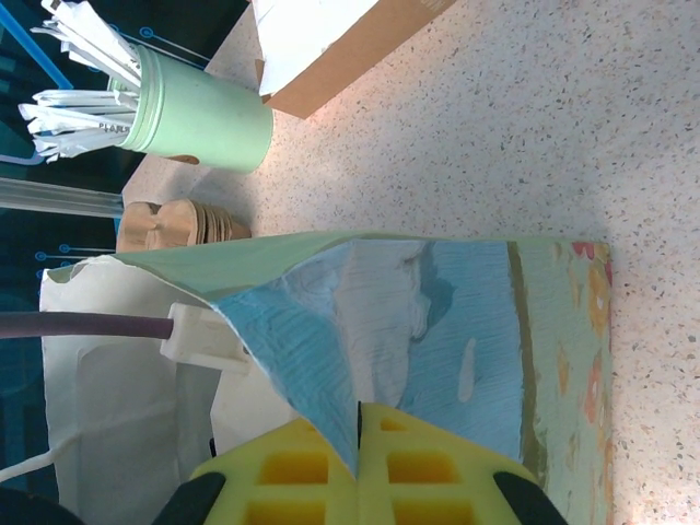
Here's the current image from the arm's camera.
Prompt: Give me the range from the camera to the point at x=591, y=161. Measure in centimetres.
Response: 28.2 cm

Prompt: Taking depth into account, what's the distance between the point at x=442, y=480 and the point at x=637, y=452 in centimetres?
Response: 26.0 cm

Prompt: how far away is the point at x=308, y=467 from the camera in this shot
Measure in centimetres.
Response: 7.1 cm

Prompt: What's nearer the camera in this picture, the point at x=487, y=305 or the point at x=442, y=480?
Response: The point at x=442, y=480

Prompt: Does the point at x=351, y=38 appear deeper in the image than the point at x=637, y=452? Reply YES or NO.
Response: YES

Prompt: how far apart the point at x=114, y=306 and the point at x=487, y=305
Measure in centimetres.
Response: 12.4 cm

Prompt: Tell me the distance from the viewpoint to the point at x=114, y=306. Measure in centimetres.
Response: 14.0 cm

